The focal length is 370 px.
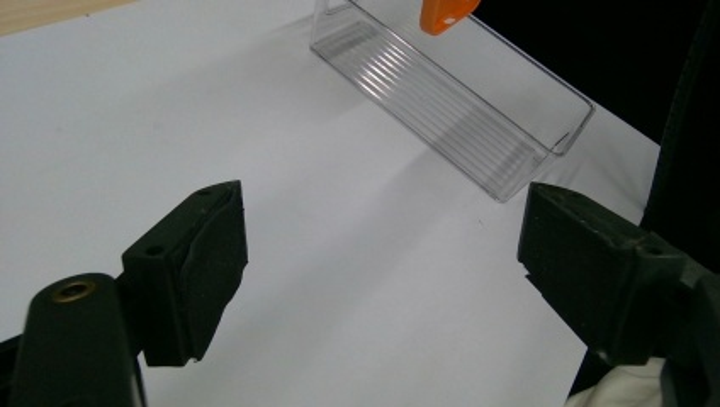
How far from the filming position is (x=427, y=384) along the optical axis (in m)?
0.238

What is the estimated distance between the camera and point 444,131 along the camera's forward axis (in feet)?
1.197

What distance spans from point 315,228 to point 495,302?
0.488 ft

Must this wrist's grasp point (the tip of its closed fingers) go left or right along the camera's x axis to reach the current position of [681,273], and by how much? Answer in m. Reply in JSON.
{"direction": "right", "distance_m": 0.050}

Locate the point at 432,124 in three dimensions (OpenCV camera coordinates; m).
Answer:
(0.071, -0.079, 0.366)

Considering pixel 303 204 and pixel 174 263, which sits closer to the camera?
pixel 174 263

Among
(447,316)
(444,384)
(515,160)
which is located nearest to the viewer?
(444,384)

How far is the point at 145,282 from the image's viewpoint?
0.218 ft

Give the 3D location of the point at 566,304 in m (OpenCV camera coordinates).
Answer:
(0.047, 0.023, 0.084)

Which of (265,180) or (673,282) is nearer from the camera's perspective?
(673,282)

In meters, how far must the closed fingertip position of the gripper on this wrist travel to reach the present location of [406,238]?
0.184

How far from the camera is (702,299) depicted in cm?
6.2

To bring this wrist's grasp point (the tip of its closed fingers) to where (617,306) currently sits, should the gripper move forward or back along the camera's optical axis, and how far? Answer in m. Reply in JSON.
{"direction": "back", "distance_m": 0.041}

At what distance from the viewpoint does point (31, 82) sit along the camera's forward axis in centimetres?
27.9

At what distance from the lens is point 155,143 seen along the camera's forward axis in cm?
28.0

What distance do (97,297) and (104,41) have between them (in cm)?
35.0

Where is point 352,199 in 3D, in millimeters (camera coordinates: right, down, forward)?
(-6, -4, 298)

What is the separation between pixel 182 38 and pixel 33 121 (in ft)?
0.470

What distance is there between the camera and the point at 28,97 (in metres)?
0.273

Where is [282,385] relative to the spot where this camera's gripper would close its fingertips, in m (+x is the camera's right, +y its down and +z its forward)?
(-0.056, 0.106, 0.105)

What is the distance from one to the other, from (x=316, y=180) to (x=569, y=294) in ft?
0.769

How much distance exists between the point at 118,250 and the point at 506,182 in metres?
0.320

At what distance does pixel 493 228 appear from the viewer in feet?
1.047

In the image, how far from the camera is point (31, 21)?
32.0cm

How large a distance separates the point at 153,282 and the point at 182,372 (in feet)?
0.574

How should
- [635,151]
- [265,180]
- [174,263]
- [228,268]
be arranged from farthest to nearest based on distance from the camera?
[635,151]
[265,180]
[228,268]
[174,263]

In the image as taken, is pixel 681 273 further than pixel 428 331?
No
